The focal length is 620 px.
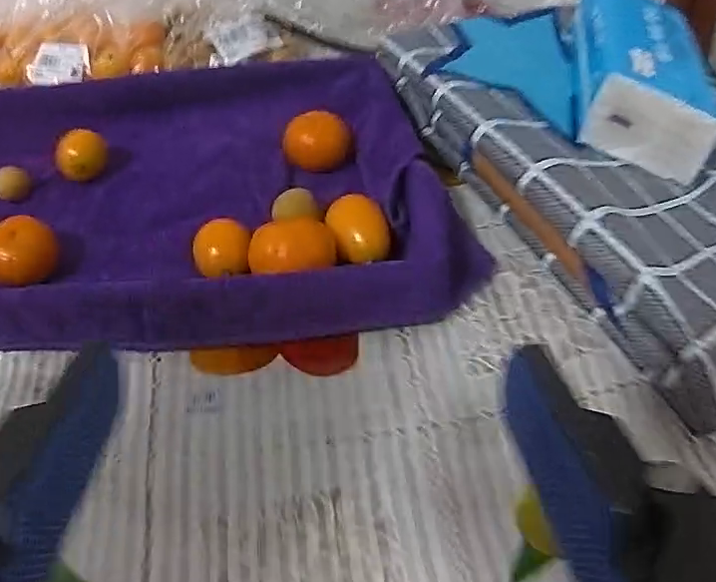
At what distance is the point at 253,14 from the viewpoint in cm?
45.5

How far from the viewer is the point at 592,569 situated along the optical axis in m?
0.07

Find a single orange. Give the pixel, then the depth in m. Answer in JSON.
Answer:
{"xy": [318, 139], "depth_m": 0.366}

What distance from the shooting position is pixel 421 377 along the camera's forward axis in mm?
290

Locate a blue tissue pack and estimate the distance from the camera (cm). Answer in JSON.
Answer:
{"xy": [639, 88], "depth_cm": 32.2}

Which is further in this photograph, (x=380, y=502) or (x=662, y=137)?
(x=662, y=137)

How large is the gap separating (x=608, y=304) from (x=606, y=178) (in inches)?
3.48

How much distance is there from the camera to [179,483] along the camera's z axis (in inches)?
9.90

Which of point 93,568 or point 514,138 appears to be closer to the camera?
point 93,568

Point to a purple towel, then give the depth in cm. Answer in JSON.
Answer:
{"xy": [142, 298], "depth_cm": 27.6}

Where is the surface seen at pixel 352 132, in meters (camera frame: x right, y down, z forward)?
(-0.003, -0.105, 0.401)

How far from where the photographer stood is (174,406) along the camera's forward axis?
278 mm

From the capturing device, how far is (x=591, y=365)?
291 mm

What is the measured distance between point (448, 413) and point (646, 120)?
21.4cm

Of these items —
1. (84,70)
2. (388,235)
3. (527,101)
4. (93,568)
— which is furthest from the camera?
(84,70)

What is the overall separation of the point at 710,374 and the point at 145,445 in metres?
0.26

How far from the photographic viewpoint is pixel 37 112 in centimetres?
40.0

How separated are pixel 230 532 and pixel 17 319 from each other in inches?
5.86

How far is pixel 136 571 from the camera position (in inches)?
8.71

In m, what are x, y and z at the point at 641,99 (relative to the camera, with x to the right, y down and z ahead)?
(0.172, -0.107, 0.326)
